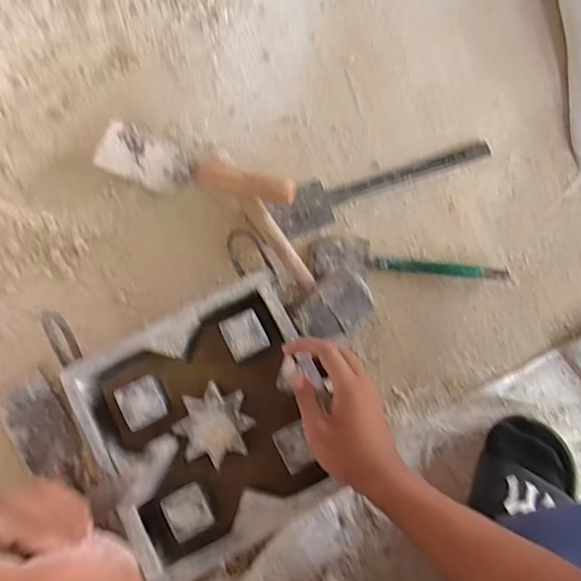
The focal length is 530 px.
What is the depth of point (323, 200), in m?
0.690
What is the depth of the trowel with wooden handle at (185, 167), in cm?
68.2
